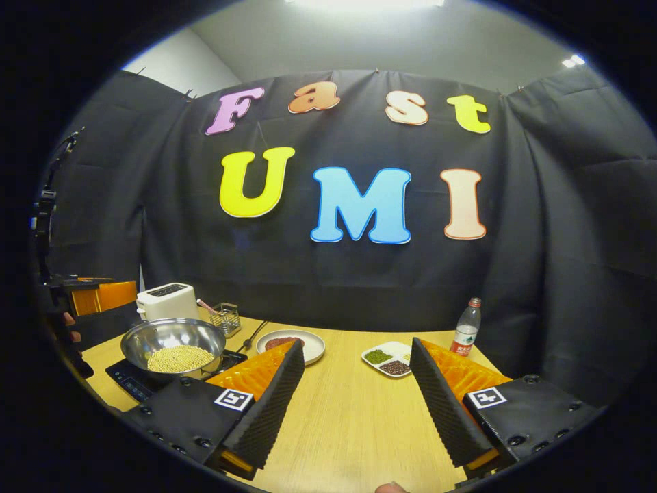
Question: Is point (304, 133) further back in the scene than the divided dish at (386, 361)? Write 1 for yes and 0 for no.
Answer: 1

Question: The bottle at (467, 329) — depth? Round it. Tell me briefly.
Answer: About 44 centimeters.

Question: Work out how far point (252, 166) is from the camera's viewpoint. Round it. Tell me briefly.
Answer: Depth: 82 centimeters.

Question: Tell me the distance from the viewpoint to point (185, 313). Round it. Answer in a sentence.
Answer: It's roughly 60 centimeters from the lens.

